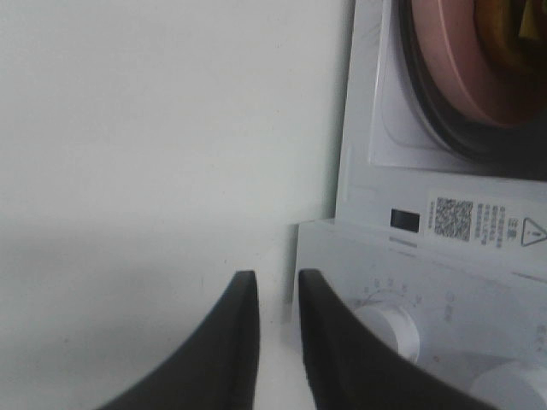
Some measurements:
Guess how far pixel (5,62) is from the lens. Answer in centimetres. Leave out the unit.
21.2
Estimate depth: pixel (502,360). Answer in centimetres. Leave out the unit.
18.7
Which is the far one, pixel (94,66) or pixel (465,301)?
pixel (94,66)
The white control knob at (388,329) — depth? Answer in centimetres. Leave out the unit.
22.2
Estimate the real-world distance between pixel (5,62) and the white control knob at (388,329). Answer in centimetres. Leave out the unit.
23.4
How far apart, point to point, are pixel (281,301) and pixel (502,360)? Answer in centimetres. Leave out the unit.
17.5
